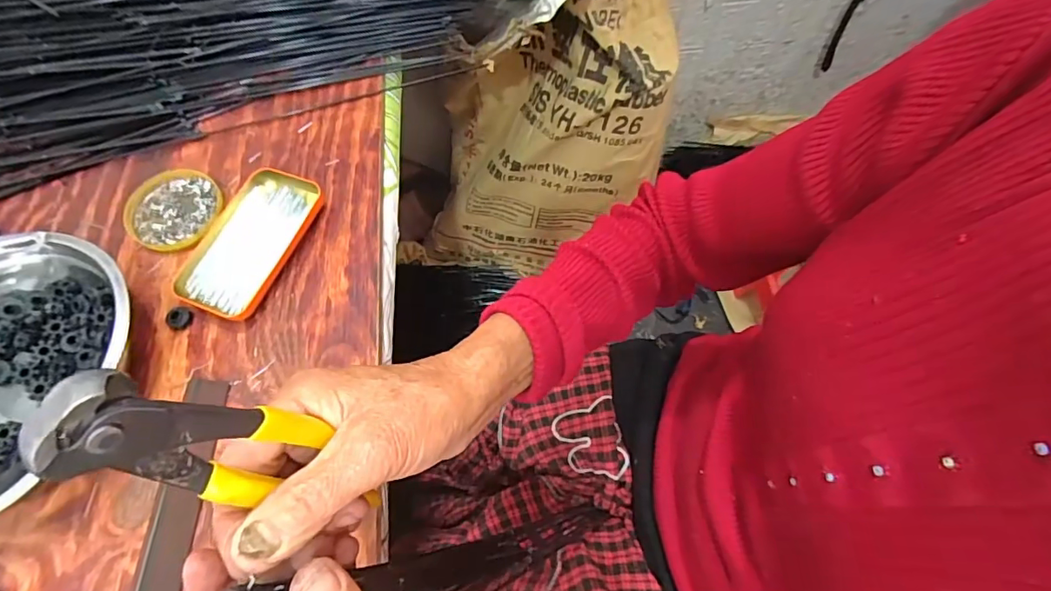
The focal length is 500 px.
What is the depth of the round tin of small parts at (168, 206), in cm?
47.2
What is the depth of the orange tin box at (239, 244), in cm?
45.3
